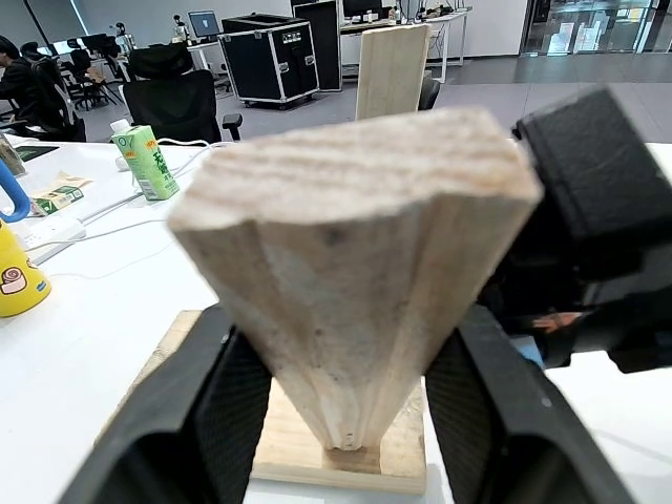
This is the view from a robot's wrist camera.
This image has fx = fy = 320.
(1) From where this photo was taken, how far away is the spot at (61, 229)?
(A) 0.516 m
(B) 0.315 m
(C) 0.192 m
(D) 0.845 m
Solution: A
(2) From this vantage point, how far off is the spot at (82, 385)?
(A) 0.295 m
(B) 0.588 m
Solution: A
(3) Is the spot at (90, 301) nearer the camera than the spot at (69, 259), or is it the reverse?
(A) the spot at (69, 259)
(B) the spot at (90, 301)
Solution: B
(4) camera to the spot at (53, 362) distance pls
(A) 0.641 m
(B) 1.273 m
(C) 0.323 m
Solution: C
